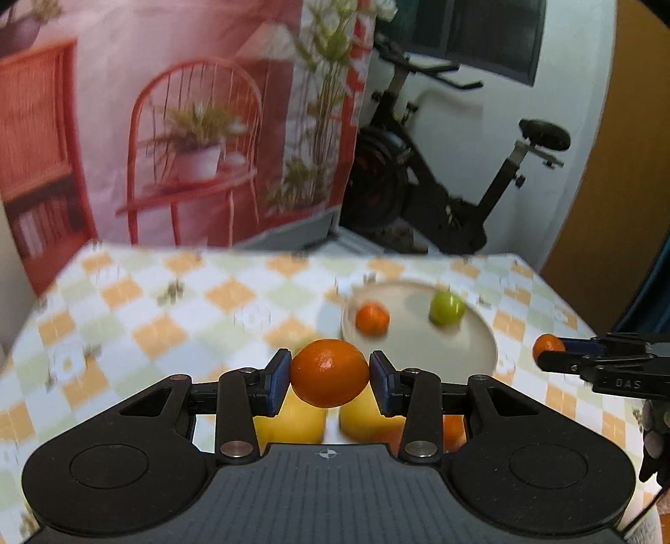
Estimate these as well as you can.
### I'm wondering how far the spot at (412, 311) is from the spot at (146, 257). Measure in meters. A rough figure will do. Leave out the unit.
0.41

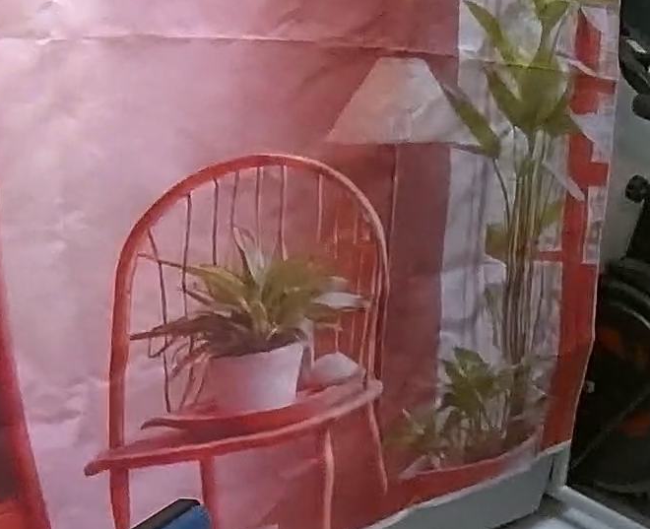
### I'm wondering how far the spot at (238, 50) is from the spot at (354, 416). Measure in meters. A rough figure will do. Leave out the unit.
0.55

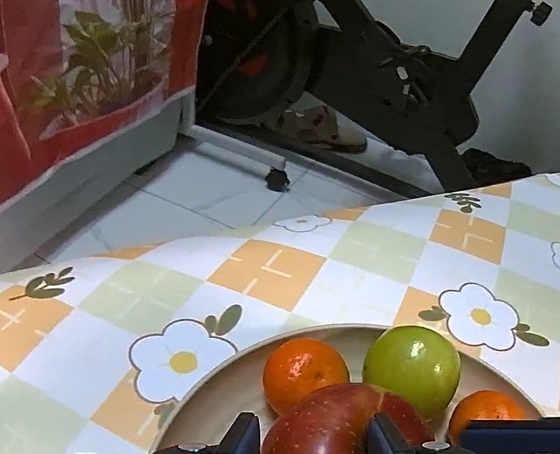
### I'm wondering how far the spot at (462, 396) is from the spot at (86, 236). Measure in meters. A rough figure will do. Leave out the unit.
0.96

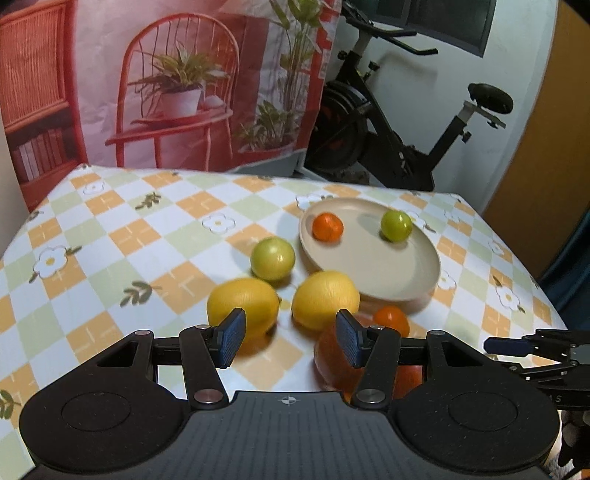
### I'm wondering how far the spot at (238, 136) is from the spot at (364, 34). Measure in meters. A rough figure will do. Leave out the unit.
0.78

